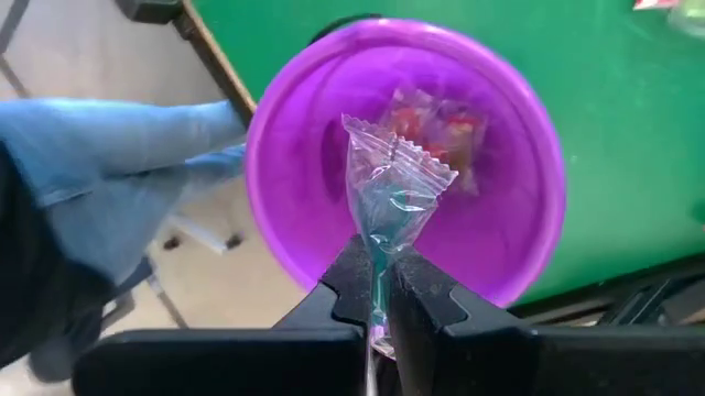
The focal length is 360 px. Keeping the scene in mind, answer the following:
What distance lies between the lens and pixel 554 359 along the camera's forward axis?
0.115ft

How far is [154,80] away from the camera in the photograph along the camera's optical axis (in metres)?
1.45

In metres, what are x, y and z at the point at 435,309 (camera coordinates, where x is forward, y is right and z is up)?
(0.064, 0.015, -0.021)

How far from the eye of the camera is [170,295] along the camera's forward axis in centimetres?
184.6

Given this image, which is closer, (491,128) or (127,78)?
(491,128)

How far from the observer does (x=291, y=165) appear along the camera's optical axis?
237 mm

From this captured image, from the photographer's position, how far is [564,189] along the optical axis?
0.15 metres

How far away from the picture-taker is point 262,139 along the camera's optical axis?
0.669ft

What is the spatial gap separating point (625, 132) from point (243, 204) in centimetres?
134.5

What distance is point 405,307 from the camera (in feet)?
0.25

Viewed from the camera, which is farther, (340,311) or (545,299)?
(545,299)

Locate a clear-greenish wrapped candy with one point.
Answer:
(394, 191)

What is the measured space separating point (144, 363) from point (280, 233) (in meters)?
0.19

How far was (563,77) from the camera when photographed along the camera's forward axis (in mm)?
250

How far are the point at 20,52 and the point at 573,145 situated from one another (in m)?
2.38

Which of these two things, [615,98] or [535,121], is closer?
[535,121]

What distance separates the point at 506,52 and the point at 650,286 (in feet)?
0.66

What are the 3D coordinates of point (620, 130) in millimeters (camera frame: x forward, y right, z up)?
(248, 189, 45)
